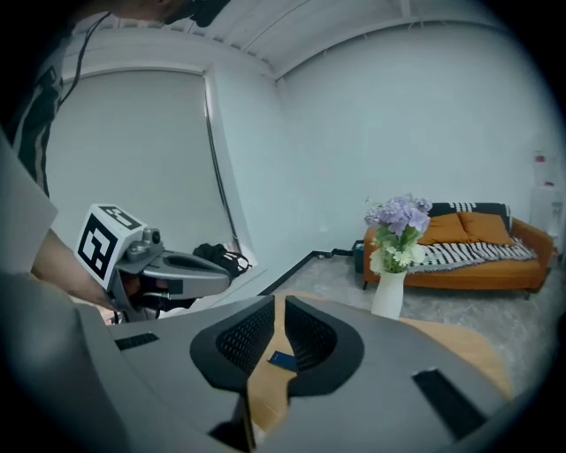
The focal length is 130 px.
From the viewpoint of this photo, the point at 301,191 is 1.62 m away.
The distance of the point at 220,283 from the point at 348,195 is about 1.60 m.
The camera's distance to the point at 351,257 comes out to 1.59 m.
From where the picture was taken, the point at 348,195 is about 1.41 m away.
